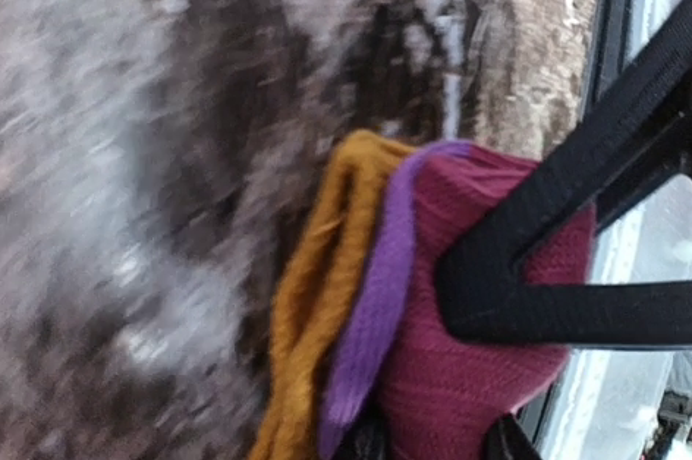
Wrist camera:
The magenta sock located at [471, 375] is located 2cm from the end effector's fingertips.
